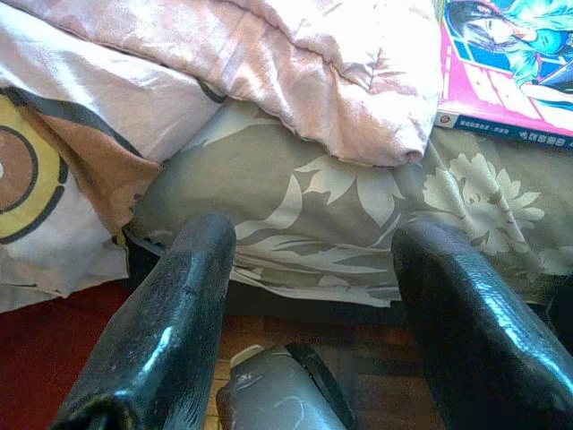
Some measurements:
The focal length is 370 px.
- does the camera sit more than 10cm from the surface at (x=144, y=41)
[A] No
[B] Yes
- [B] Yes
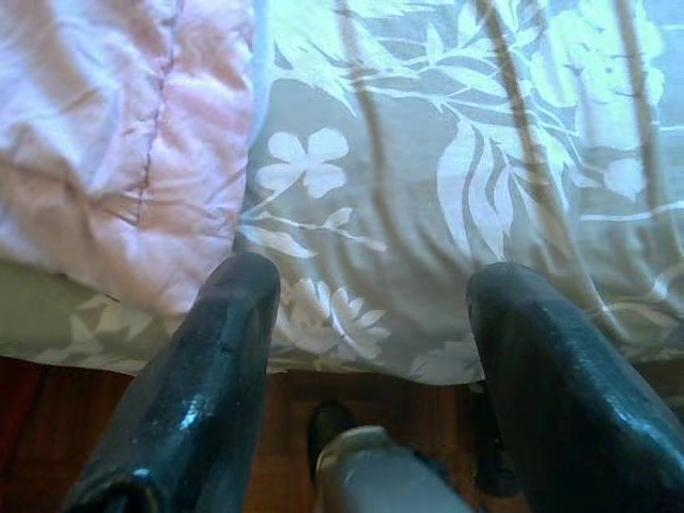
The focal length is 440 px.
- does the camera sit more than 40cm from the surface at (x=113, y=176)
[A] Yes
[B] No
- [B] No
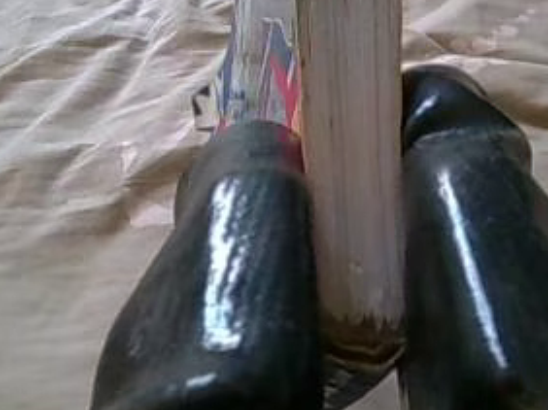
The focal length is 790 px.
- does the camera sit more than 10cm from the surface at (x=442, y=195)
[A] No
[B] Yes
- [A] No
